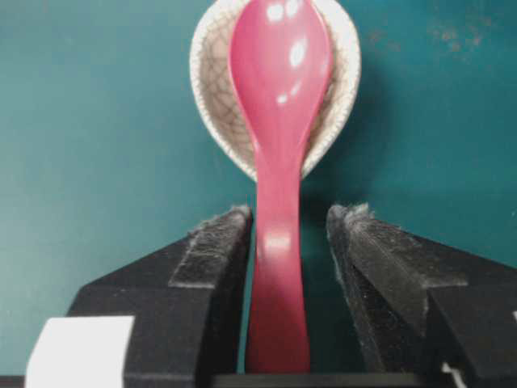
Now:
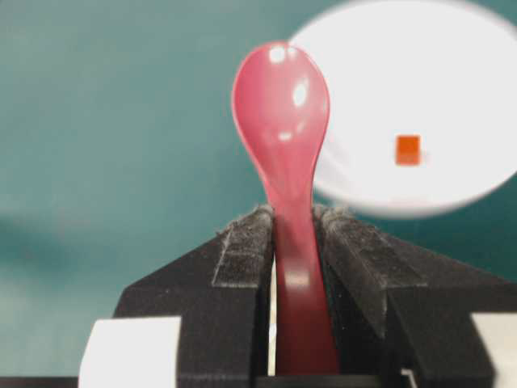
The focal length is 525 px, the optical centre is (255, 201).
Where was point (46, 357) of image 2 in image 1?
out of view
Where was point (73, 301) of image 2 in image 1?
[22, 70]
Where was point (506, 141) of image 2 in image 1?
out of view
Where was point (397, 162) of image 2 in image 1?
out of view
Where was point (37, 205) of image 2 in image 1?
out of view
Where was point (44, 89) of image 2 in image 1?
out of view
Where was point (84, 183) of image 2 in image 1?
out of view
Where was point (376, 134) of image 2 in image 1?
out of view
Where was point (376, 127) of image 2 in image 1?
out of view
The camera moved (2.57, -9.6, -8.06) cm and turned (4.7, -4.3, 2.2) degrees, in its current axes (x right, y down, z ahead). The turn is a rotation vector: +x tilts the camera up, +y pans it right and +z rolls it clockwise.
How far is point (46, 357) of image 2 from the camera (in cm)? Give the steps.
Match in image 1: out of view, so can't triangulate
Estimated depth ≈ 30.6 cm
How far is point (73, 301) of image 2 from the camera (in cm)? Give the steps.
Match in image 1: (22, 70)
Lens distortion: small
Corrected for the turn = (22, 70) rotated by (-4.7, 4.3, -2.2) degrees = (67, 126)
Parallax in y = 126 - 301 = -175 px
Pixels from centre = 126 - 201 = -75 px
Depth = (focal length · move down - pixels from centre · move ahead) / parallax = (525 · (-9.6) - (-75) · (-8.06)) / (-175) = (-5040 - 604.5) / (-175) = -5644.5 / (-175) = 32.3 cm
